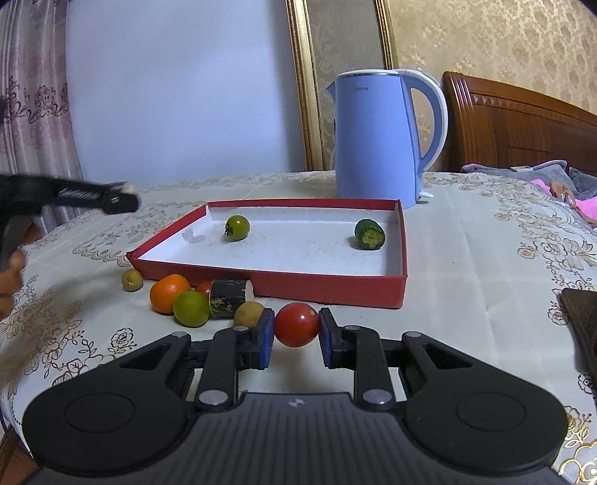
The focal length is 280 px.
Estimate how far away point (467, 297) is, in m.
0.220
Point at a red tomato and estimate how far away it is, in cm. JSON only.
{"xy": [297, 320], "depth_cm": 13.0}
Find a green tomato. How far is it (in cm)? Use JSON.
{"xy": [237, 226], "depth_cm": 37.3}
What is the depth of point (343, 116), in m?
0.413
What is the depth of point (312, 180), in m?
0.640
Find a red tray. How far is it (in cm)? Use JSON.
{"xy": [299, 251], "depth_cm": 33.7}
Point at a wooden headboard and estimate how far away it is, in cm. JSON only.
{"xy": [502, 125], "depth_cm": 89.2}
